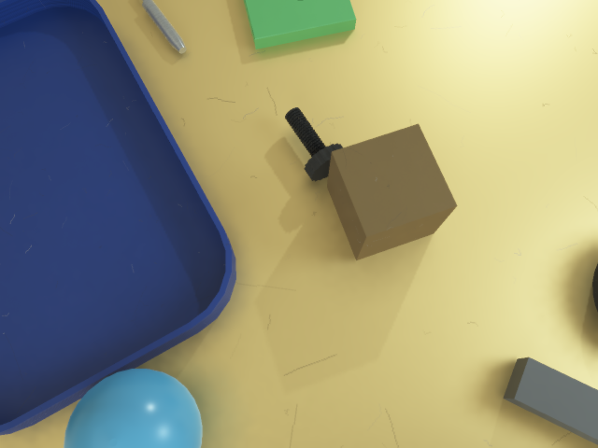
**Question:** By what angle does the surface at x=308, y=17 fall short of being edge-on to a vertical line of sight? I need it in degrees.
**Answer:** 90 degrees.

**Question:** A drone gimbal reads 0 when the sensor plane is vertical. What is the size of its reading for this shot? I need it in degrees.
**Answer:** 72 degrees.

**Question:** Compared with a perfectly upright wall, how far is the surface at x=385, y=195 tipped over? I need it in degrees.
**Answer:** 90 degrees.

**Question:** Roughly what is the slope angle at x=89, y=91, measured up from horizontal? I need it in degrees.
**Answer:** 0 degrees.

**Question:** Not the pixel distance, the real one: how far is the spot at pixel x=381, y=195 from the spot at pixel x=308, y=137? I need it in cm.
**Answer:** 6.3 centimeters.

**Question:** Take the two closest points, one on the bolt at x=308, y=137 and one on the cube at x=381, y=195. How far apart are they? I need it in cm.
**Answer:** 0.5 centimeters.

